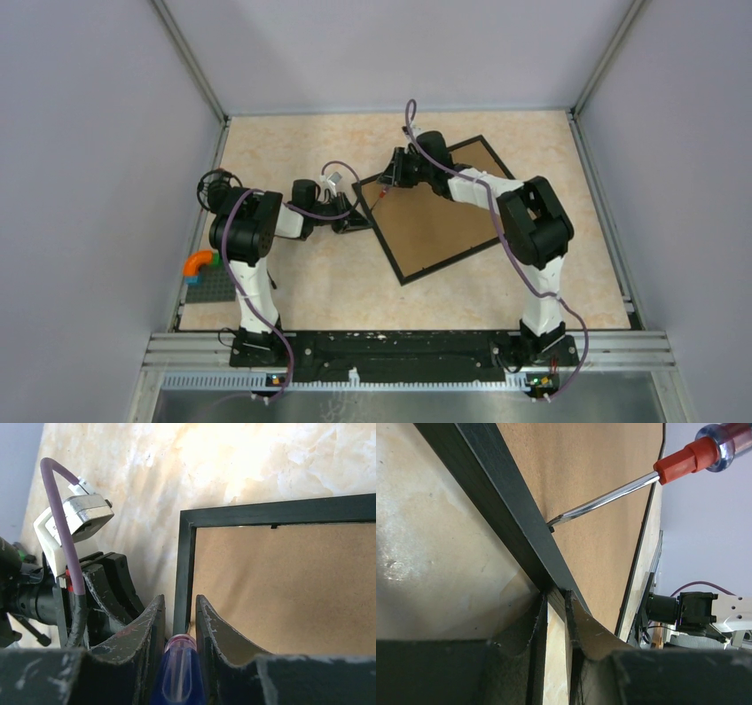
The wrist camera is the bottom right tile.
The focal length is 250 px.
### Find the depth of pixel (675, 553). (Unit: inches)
33.1 in

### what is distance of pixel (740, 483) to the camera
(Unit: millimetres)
658 mm

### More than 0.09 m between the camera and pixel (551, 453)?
yes

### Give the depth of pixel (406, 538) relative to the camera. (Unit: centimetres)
7.4 cm

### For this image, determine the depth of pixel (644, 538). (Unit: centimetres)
49.2 cm

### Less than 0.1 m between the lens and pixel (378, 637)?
yes

